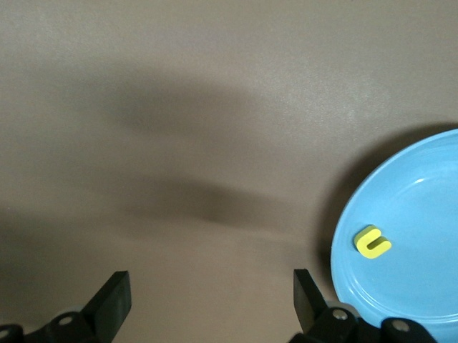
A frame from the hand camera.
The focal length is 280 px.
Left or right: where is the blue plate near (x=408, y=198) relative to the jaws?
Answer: right
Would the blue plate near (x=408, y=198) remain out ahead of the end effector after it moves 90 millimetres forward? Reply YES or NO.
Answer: NO
